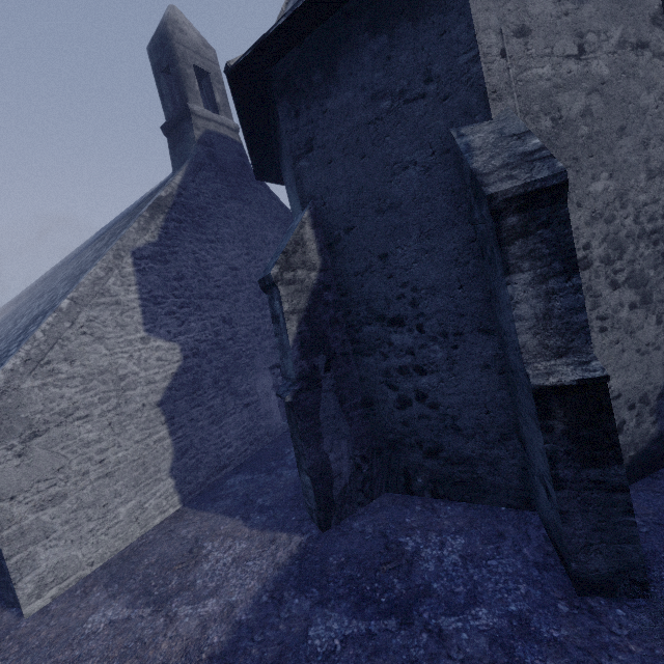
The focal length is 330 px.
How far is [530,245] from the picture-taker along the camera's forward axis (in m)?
3.23

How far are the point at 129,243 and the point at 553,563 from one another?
8859 mm

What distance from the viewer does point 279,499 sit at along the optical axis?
21.1 feet

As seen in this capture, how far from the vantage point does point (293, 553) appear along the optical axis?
489 centimetres

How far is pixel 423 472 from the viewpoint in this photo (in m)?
5.35

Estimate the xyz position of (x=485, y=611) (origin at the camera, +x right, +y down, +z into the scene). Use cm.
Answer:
(156, 285, 339)

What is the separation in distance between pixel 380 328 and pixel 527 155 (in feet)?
9.35

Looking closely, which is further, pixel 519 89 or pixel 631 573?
pixel 519 89

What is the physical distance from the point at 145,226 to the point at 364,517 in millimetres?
7452

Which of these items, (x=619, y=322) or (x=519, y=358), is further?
(x=619, y=322)

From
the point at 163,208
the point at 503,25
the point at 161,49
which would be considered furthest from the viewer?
the point at 161,49

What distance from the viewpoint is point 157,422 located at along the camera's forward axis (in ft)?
22.8

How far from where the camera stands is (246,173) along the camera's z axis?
10609 millimetres

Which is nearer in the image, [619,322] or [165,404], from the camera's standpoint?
[619,322]

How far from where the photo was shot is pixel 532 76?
409cm

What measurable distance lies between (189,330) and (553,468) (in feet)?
24.4

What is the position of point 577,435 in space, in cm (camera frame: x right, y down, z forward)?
(234, 99, 317)

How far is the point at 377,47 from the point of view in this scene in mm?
4465

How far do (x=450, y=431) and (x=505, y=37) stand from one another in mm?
5111

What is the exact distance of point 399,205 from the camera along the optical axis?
4.72 m

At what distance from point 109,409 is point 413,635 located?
6.00 meters

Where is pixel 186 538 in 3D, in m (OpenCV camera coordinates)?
(-2.59, 3.68, 5.90)

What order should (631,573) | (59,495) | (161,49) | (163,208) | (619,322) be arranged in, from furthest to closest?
(161,49) > (163,208) > (59,495) > (619,322) > (631,573)
